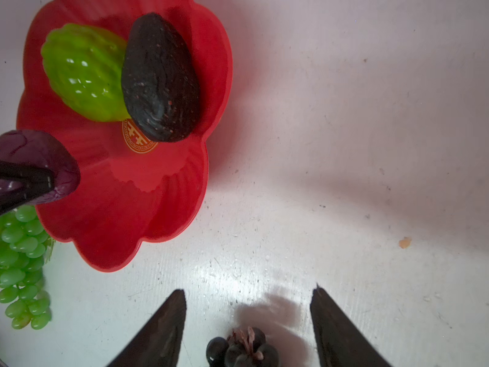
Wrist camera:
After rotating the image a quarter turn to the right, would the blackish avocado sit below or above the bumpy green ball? below
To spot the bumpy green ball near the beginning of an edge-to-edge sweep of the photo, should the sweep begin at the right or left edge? left
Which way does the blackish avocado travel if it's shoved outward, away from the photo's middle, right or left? left
